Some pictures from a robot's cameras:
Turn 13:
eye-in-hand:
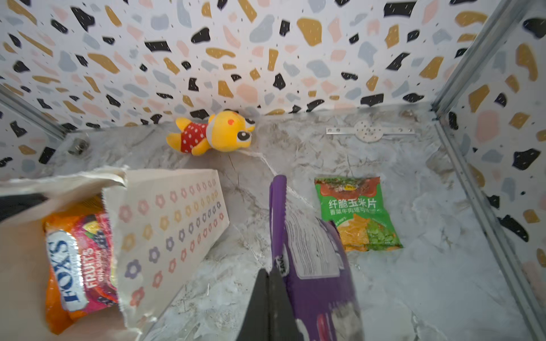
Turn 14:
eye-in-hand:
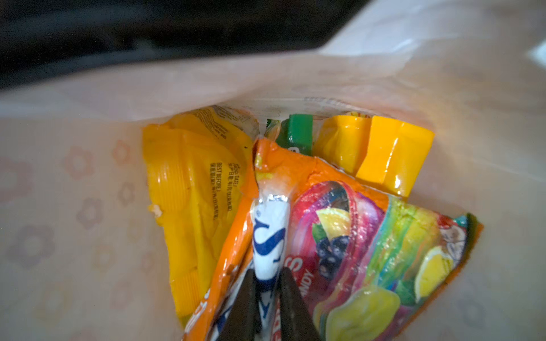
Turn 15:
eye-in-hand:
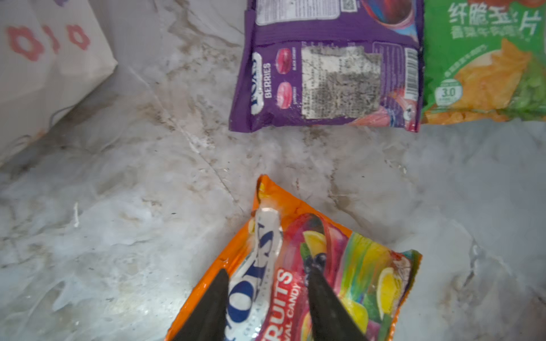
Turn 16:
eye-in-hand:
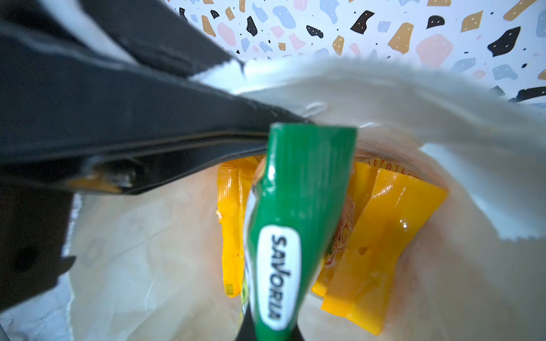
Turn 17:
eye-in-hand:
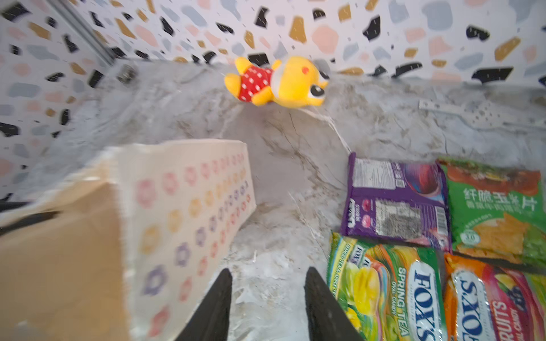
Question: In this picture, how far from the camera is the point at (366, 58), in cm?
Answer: around 42.8 centimetres

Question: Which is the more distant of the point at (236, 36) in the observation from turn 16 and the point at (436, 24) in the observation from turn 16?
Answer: the point at (236, 36) in the observation from turn 16

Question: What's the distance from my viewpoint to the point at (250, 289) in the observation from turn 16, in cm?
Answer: around 5.9 centimetres

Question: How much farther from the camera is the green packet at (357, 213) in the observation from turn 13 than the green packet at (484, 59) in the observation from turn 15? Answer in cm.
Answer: 19.9 centimetres

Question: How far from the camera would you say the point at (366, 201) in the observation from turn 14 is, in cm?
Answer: around 9.1 centimetres

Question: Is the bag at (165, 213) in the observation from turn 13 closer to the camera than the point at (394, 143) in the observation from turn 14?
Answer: no

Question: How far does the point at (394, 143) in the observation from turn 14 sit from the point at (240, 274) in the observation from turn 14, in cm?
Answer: around 10.2 centimetres

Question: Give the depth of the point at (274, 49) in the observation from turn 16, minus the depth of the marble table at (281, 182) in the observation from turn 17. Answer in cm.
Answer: 16.1 centimetres

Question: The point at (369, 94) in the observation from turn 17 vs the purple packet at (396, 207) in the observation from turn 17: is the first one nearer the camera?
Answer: no

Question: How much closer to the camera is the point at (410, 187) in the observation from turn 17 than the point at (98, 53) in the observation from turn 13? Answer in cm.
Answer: 15.8 centimetres

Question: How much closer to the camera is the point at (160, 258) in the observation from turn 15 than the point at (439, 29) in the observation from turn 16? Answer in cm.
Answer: 19.3 centimetres

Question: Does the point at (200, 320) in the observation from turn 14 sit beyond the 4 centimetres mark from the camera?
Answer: yes

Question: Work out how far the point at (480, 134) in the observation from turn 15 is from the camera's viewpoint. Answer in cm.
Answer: around 17.9 centimetres

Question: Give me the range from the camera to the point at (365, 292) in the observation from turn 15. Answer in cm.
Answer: around 11.6 centimetres

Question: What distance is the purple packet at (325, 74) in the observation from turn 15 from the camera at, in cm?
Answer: around 14.1 centimetres

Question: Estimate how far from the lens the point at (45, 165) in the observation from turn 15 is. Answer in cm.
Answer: around 14.9 centimetres

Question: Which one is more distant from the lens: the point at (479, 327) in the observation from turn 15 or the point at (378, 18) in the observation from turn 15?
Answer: the point at (479, 327) in the observation from turn 15

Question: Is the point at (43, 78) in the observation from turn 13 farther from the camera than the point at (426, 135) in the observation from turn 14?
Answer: yes

